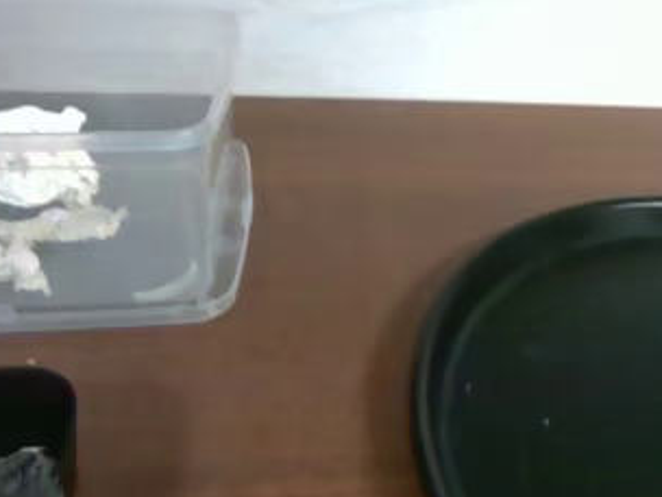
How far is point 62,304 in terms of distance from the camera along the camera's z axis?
367mm

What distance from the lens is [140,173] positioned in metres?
0.32

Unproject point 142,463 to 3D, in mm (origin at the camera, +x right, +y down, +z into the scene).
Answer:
(-75, 87, 299)

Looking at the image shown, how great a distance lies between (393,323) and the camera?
14.61 inches

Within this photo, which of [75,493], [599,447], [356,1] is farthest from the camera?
[356,1]

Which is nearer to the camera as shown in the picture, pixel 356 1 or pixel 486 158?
pixel 486 158

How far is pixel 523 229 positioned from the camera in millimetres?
414

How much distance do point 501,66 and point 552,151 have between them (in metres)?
0.10

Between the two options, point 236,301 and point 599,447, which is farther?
point 236,301

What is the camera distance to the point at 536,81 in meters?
0.61

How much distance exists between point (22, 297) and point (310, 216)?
0.558 ft

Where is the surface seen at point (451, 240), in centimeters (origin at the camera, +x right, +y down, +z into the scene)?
(7.6, -0.5, 43.8)

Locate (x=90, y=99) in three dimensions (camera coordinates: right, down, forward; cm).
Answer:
(-19.2, -12.1, 59.5)

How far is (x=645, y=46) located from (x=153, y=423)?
505 mm

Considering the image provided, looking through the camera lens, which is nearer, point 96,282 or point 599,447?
point 599,447

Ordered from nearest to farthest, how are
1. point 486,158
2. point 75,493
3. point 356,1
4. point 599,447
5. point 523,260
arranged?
1. point 75,493
2. point 599,447
3. point 523,260
4. point 486,158
5. point 356,1

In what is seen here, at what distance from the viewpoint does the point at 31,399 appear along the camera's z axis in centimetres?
28.4

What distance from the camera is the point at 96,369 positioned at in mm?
342

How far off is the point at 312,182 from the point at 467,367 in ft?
0.66

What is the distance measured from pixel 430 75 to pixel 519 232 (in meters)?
0.24

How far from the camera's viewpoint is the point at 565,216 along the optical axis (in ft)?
1.41

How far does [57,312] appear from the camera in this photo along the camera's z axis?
1.189 feet

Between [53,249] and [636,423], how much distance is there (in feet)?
0.97
